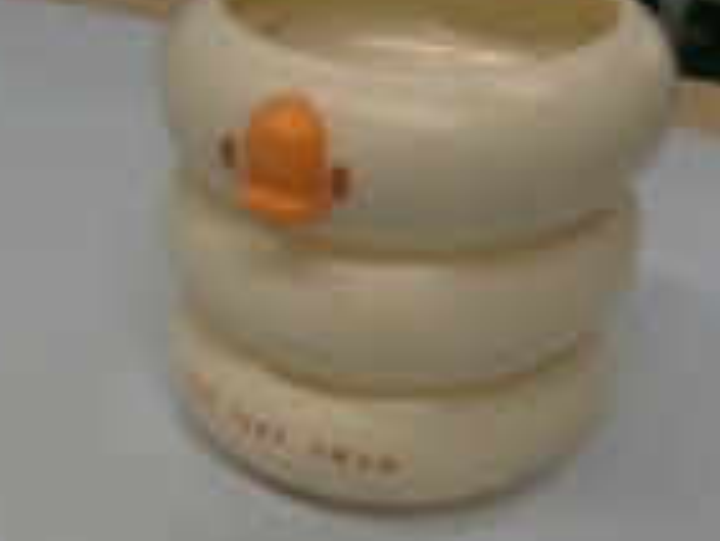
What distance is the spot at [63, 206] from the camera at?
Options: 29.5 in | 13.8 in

13.8 in

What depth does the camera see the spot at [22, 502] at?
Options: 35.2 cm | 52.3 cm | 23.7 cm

23.7 cm

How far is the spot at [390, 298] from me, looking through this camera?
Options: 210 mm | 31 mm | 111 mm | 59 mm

210 mm

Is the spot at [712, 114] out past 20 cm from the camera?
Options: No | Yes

Yes

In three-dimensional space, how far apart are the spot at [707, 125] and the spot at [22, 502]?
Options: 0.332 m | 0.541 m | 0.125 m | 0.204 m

0.332 m

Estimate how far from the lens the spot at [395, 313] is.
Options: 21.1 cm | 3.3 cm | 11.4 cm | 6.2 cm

21.1 cm

